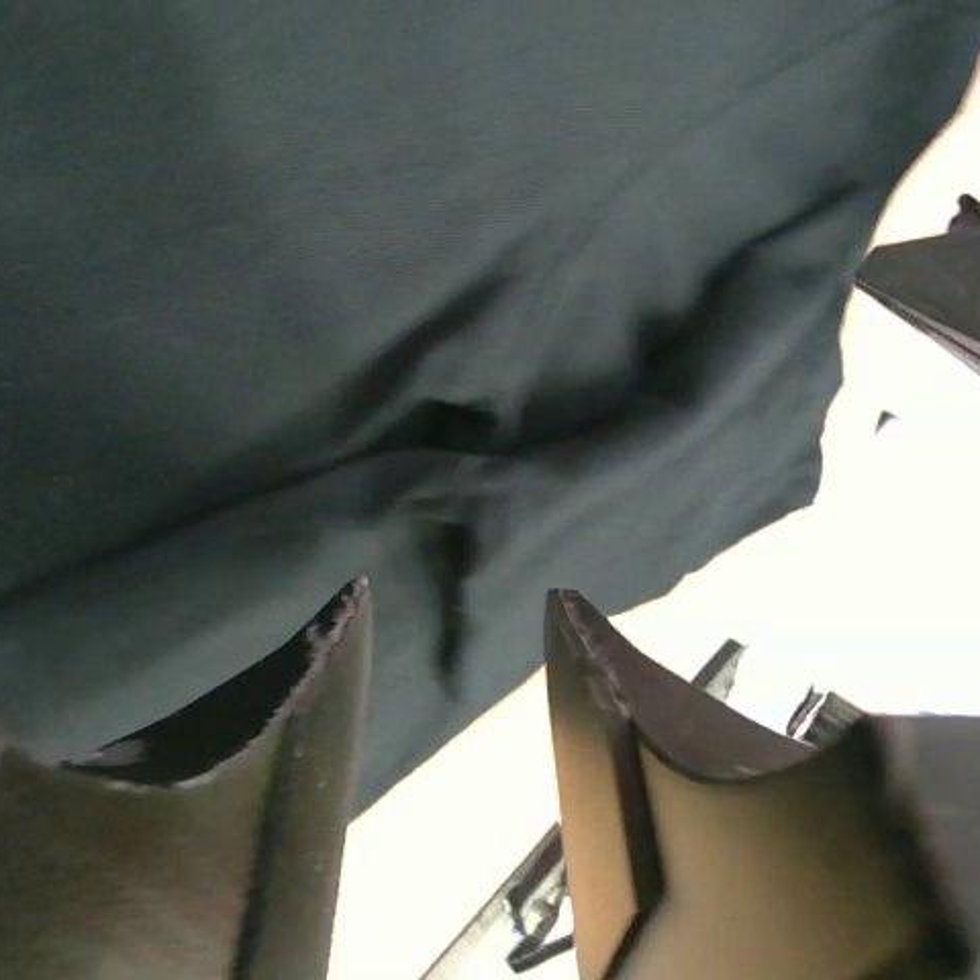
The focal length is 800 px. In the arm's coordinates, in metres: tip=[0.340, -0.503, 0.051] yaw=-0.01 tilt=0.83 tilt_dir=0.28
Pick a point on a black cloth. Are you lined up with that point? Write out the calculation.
Black cloth: pixel (235, 307)
Where the gripper would land if it went straight down: (394, 546)
Offset right in the image: about -0.024 m
Offset up in the image: about 0.059 m
Image right, in the arm's axes = (cos(yaw), sin(yaw)) = (cos(-0.01), sin(-0.01)) = (1.000, -0.010)
Image up, in the arm's axes = (-sin(yaw), cos(yaw)) = (0.010, 1.000)
Move = offset right * image right + offset up * image up = -0.024 * (1.000, -0.010) + 0.059 * (0.010, 1.000) = (-0.023, 0.059) m
Target = tip + move = (0.340, -0.503) + (-0.023, 0.059) = (0.317, -0.444) m
Length of the move = sqrt((-0.023)^2 + 0.059^2) = 0.063 m
Lined up (within 0.02 m)? 0.063 >= 0.02, so no
